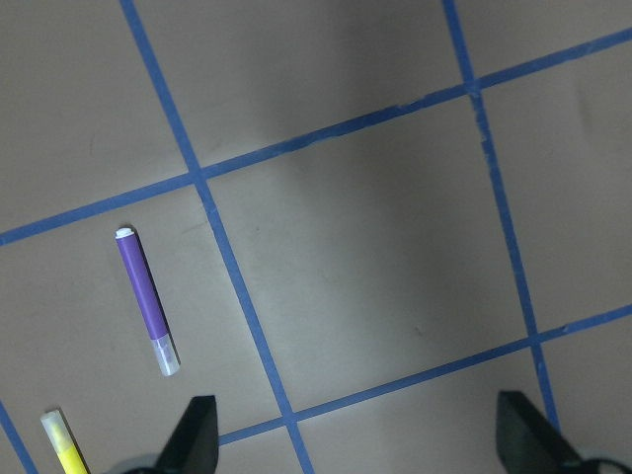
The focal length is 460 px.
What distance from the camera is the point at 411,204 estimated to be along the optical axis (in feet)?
1.297

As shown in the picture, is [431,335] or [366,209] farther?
[431,335]

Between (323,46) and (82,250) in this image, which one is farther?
(82,250)

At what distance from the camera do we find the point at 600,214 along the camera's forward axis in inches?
15.98

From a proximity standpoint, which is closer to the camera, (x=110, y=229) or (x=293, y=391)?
(x=110, y=229)

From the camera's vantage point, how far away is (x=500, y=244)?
408mm

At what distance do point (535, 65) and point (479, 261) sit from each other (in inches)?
6.63

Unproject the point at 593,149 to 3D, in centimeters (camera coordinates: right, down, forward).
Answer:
(23.1, -7.5, 39.2)

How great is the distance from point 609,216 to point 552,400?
0.184 metres

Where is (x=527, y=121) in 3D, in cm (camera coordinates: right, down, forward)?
(17.0, -9.7, 38.4)

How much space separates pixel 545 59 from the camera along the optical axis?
374 millimetres

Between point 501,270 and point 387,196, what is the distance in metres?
0.125

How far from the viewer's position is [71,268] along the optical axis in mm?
391

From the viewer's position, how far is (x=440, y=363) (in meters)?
0.433

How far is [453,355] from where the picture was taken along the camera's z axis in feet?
1.415

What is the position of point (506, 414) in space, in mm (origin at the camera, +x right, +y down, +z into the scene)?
(51, 49, 128)

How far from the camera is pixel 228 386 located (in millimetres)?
426

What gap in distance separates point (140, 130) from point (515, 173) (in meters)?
0.313

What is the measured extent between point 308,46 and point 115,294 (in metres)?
0.263

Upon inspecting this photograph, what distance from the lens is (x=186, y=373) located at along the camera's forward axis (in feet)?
1.379

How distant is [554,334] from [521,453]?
1.173 feet
